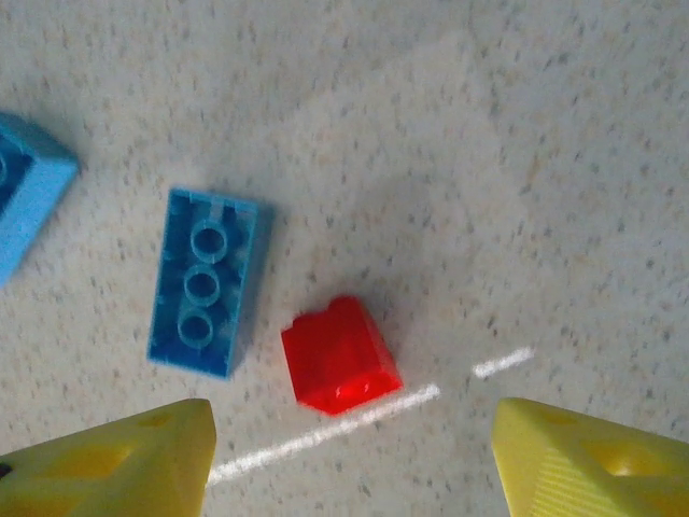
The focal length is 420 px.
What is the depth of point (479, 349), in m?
0.163
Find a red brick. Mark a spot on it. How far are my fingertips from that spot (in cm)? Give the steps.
Where the fingertips would meet: pixel (352, 419), depth ~ 9.3 cm
Red brick: pixel (341, 357), depth ~ 14.4 cm
Forward = object depth - fingertip depth = 14.4 - 9.3 = 5.1 cm
Right of the fingertips ~ -0.3 cm
Down from the fingertips ~ -0.3 cm
Straight-line distance = sqrt(forward**2 + right**2 + down**2) = sqrt(5.1**2 + (-0.3)**2 + (-0.3)**2) = 5.1 cm
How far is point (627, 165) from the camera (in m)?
0.148
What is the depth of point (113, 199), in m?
0.169
